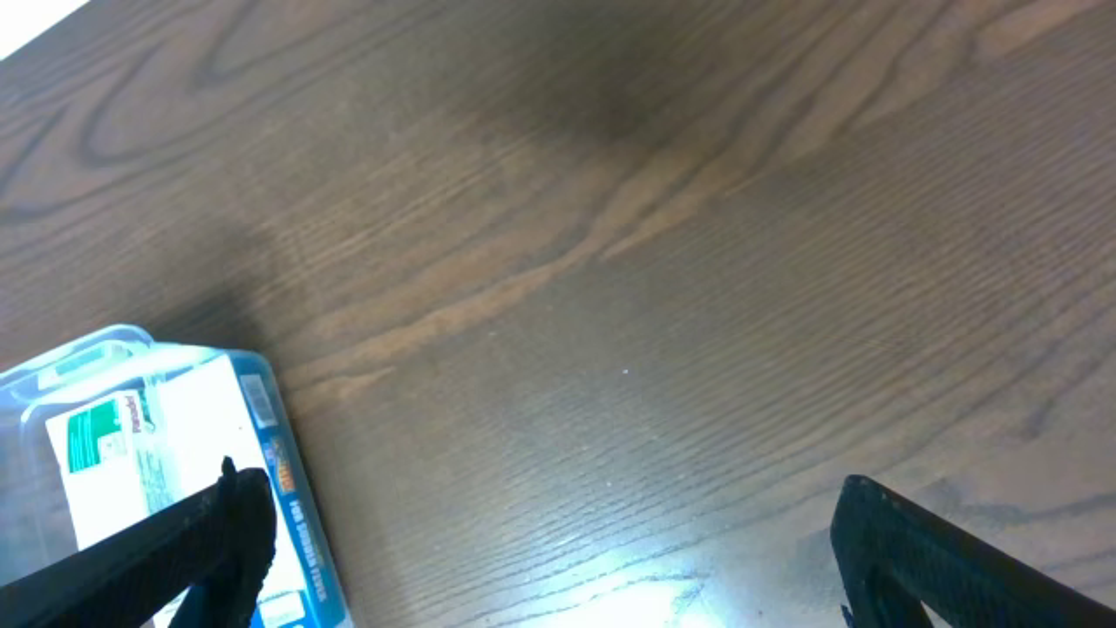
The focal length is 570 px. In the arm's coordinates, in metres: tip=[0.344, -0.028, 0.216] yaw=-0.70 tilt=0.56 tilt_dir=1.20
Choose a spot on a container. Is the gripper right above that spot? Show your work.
Container: pixel (105, 356)
Where the gripper would land: (634, 414)
Offset right in the picture ≈ -0.283 m
Offset up in the picture ≈ 0.028 m
Picture right, in the arm's axes = (cos(yaw), sin(yaw)) = (cos(-0.70), sin(-0.70)) = (0.765, -0.644)
Picture up, in the arm's axes = (-sin(yaw), cos(yaw)) = (0.644, 0.765)
Move = offset right × picture right + offset up × picture up = -0.283 × (0.765, -0.644) + 0.028 × (0.644, 0.765) = (-0.198, 0.204) m
Target = tip + move = (0.344, -0.028) + (-0.198, 0.204) = (0.146, 0.176) m
Length of the move = √((-0.198)² + 0.204²) = 0.284 m
Lined up (within 0.02 m)? 0.284 ≥ 0.02, so no
